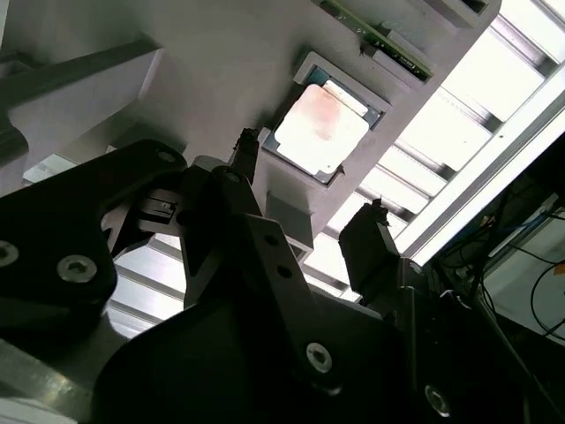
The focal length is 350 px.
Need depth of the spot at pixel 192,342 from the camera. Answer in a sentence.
Seen from the camera, the spot at pixel 192,342 lies at a depth of 6.3 cm.
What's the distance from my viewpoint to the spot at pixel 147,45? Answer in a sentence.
Seen from the camera, the spot at pixel 147,45 lies at a depth of 18.5 cm.
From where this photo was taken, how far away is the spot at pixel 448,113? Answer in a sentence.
In this image, the depth of the spot at pixel 448,113 is roughly 21.4 cm.
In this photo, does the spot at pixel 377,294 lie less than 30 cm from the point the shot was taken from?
yes
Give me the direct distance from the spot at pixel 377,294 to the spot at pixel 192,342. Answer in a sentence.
The 3D distance between the spot at pixel 377,294 and the spot at pixel 192,342 comes to 7.3 cm.
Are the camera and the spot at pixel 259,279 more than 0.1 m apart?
no
